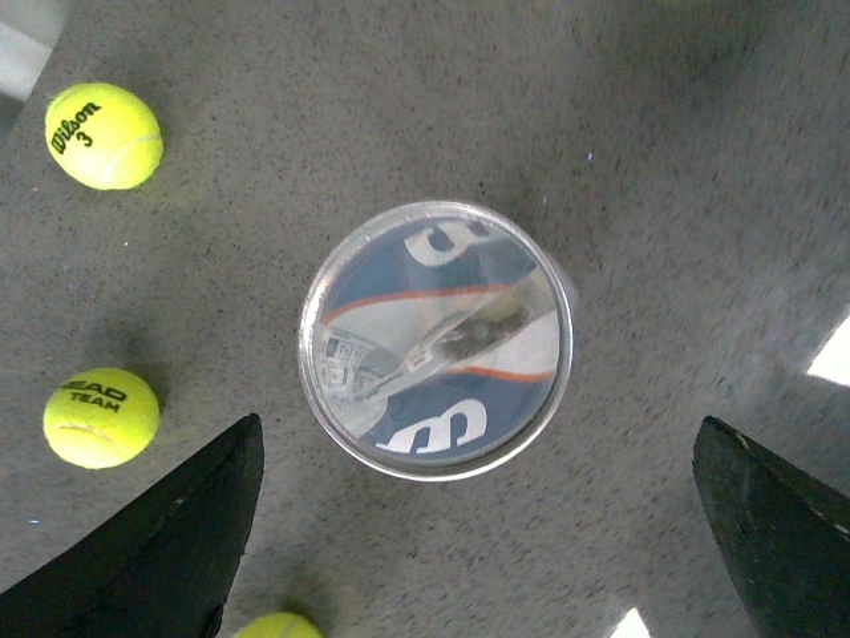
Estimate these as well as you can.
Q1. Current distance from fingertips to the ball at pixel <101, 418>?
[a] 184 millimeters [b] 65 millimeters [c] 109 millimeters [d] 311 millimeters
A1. d

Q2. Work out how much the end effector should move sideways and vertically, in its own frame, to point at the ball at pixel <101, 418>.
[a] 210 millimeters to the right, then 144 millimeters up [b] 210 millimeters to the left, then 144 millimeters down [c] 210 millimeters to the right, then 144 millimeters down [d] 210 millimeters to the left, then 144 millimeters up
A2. b

